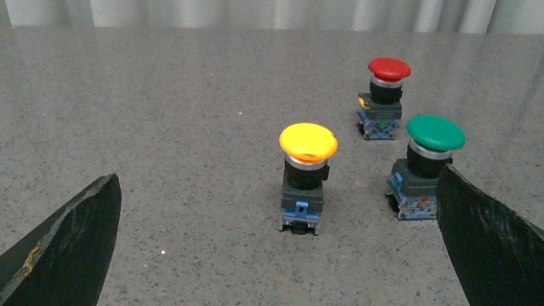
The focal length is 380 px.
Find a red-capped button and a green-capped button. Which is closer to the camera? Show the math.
Red-capped button: at (387, 68), depth ≈ 35.6 cm
Green-capped button: at (434, 132), depth ≈ 27.0 cm
Compare the depths: 27.0 < 35.6
Answer: green-capped button
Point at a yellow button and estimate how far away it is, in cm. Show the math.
Location: (308, 142)
Endpoints: (279, 142), (338, 142)
Size in the image = 338 − 279 = 59 px
Real size ≈ 4.0 cm
Depth = focal length × real size ÷ size in the image = 380 × 4.0 ÷ 59 = 25.8 cm
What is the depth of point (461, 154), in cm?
36.9
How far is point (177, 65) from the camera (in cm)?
53.9
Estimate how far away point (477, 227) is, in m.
0.08
